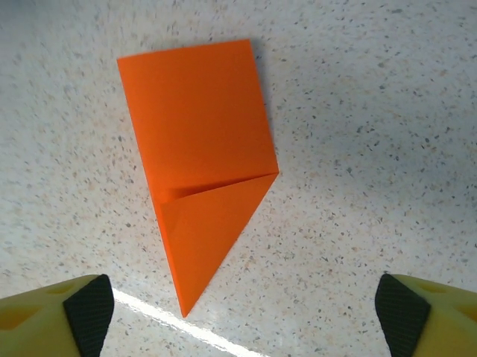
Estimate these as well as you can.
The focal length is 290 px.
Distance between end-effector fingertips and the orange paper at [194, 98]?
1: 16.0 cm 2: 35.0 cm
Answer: 1
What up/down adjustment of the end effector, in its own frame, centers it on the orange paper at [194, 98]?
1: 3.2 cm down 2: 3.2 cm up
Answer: 2
